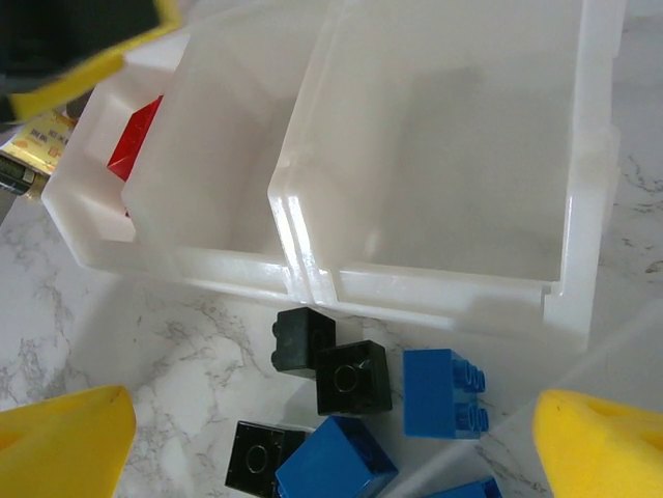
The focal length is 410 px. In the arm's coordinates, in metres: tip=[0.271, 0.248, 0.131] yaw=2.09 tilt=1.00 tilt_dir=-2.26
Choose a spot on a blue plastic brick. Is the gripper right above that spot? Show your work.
Blue plastic brick: at (442, 383)
Going straight down, the gripper lands at: (428, 429)
Error right in the image ≈ 0.008 m
Error up in the image ≈ 0.015 m
Image right, in the arm's axes = (cos(yaw), sin(yaw)) = (cos(2.09), sin(2.09)) = (-0.496, 0.868)
Image up, in the arm's axes = (-sin(yaw), cos(yaw)) = (-0.868, -0.496)
Move = error right × image right + error up × image up = 0.008 × (-0.496, 0.868) + 0.015 × (-0.868, -0.496) = (-0.017, 0.000) m
Target = tip + move = (0.271, 0.248) + (-0.017, 0.000) = (0.254, 0.248) m
Distance to move = √((-0.017)² + 0.000²) = 0.017 m
Lined up (within 0.02 m)? 0.017 < 0.02, so yes
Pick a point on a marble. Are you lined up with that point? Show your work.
Marble: at (190, 350)
Going straight down, the gripper lands at: (428, 429)
Error right in the image ≈ -0.178 m
Error up in the image ≈ 0.059 m
Image right, in the arm's axes = (cos(yaw), sin(yaw)) = (cos(2.09), sin(2.09)) = (-0.496, 0.868)
Image up, in the arm's axes = (-sin(yaw), cos(yaw)) = (-0.868, -0.496)
Move = error right × image right + error up × image up = -0.178 × (-0.496, 0.868) + 0.059 × (-0.868, -0.496) = (0.037, -0.184) m
Target = tip + move = (0.271, 0.248) + (0.037, -0.184) = (0.308, 0.064) m
Distance to move = √(0.037² + (-0.184)²) = 0.188 m
Lined up (within 0.02 m)? 0.188 ≥ 0.02, so no
